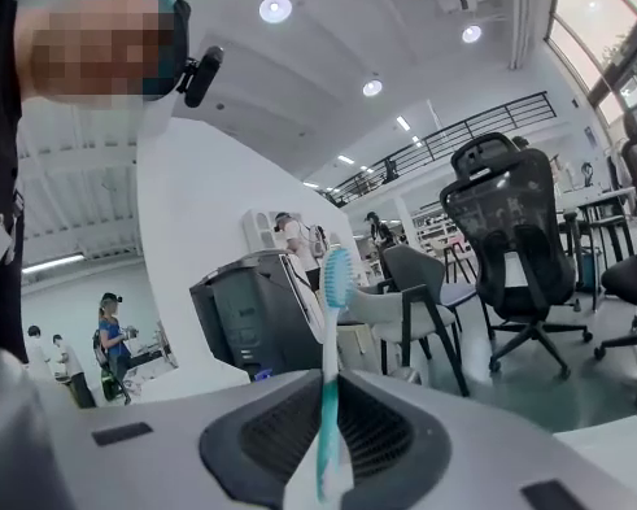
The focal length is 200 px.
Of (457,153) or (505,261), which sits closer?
(505,261)

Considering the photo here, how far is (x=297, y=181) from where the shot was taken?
425.4 centimetres

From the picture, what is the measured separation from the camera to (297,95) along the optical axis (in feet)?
15.558

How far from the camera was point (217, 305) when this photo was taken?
4.500 ft

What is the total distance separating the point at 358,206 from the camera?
6.509 metres

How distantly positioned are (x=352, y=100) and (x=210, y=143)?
430.1 centimetres

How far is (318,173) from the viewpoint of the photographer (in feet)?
21.913

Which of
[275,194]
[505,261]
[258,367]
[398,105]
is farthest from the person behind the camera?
[398,105]

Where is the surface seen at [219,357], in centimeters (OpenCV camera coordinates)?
(-83.8, 83.8, 141.9)

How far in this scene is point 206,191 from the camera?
102.19 inches

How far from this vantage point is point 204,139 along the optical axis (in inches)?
110.06

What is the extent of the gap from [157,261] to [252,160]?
287.6 cm

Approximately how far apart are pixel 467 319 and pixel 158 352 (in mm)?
2883

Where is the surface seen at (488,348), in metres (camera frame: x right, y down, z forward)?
(1.115, 0.589, 0.936)

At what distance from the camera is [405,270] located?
1075 millimetres

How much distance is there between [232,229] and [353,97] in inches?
203.61

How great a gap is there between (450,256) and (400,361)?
6.478 ft

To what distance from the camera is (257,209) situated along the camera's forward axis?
2844 millimetres

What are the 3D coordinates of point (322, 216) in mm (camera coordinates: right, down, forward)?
(86, -888, 4447)

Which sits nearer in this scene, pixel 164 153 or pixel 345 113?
pixel 164 153

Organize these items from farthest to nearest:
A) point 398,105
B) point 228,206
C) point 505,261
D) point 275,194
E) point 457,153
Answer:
point 398,105
point 275,194
point 228,206
point 457,153
point 505,261

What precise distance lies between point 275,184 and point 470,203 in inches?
137.45

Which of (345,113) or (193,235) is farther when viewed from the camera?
(345,113)
